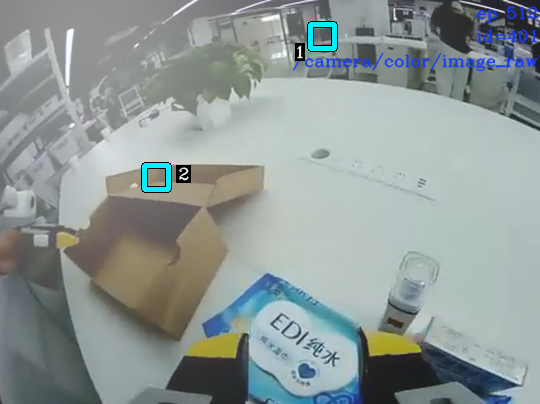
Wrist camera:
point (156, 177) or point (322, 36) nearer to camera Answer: Point (156, 177).
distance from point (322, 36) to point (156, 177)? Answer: 5532mm.
